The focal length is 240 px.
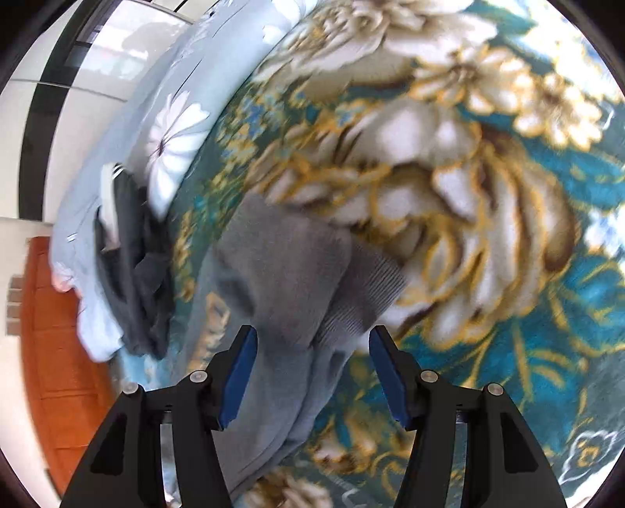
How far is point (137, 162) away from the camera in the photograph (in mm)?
384

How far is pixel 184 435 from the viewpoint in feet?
0.154

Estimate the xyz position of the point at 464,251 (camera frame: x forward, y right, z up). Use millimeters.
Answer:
(111, 82, 9)

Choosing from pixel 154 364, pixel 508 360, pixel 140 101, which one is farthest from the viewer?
pixel 140 101

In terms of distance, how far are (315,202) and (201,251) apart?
0.540 ft

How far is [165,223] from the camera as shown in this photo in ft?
1.087

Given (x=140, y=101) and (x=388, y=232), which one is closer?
(x=388, y=232)

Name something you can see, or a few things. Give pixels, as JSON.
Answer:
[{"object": "orange door", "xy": [59, 352]}]

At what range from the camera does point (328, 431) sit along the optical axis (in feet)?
0.507

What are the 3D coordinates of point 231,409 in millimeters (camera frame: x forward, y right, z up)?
(72, -28, -50)

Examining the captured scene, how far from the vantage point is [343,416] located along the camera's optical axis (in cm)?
14.9

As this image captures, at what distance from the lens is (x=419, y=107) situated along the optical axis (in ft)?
0.410

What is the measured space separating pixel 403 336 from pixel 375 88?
7.03 inches

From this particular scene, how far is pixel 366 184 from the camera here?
147mm

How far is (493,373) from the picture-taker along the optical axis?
0.093 meters

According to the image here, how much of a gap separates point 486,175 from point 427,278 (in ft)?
0.233

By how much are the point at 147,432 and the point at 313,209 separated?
162 millimetres

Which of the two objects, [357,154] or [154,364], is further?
[154,364]
